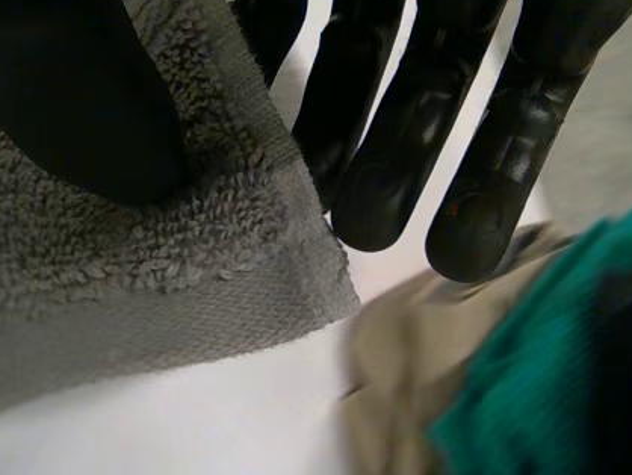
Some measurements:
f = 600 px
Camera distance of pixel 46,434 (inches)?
About 6.9in
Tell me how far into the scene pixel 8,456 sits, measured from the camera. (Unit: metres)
About 0.164m
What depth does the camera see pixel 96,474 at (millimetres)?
About 184mm
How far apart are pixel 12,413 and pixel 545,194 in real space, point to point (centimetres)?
About 59.1cm
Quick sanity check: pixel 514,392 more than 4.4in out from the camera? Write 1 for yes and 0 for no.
1
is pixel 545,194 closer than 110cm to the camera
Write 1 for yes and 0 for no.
1
